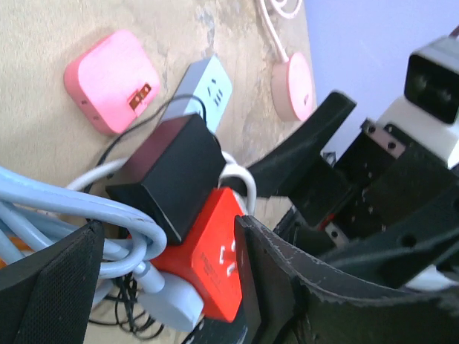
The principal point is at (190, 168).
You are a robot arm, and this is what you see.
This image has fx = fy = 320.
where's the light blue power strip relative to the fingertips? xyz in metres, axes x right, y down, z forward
[0.022, -0.099, 0.134]
